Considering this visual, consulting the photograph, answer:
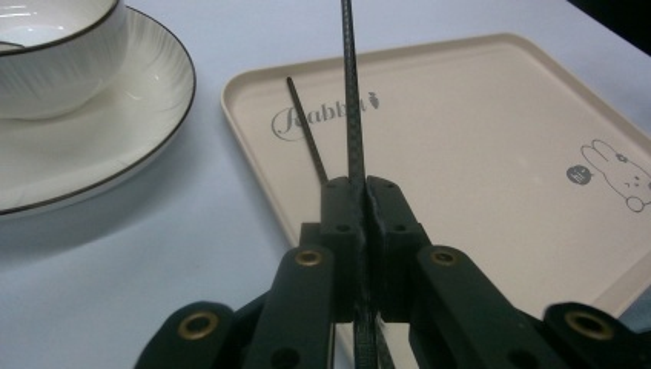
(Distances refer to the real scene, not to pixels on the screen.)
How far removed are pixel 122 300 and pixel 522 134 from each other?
1.088ft

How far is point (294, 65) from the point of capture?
27.1 cm

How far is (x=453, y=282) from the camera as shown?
2.47 inches

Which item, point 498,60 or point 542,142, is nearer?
point 542,142

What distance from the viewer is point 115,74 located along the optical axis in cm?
19.2

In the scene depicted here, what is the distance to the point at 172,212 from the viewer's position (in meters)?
0.19

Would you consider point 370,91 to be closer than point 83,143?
No

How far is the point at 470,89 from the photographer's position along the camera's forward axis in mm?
325

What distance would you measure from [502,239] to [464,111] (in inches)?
4.98

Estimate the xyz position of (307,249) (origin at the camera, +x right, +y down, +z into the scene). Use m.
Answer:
(-0.004, 0.014, 0.074)

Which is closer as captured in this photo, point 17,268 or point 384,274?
point 384,274

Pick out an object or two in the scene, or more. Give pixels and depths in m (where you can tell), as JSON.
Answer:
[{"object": "black chopstick", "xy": [350, 85]}, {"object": "beige rabbit-print tray", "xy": [476, 139], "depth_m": 0.286}, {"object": "white plate", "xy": [115, 131], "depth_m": 0.206}, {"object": "white bowl", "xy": [62, 62], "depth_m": 0.154}]

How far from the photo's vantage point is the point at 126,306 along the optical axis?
6.28 inches

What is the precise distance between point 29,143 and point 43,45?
7.4 cm

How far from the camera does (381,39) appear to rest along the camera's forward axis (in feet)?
1.12

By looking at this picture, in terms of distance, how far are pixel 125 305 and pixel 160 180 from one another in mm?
73

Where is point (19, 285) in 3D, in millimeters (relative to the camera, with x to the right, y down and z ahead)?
(-143, 47, 154)

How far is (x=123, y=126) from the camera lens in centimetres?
20.9
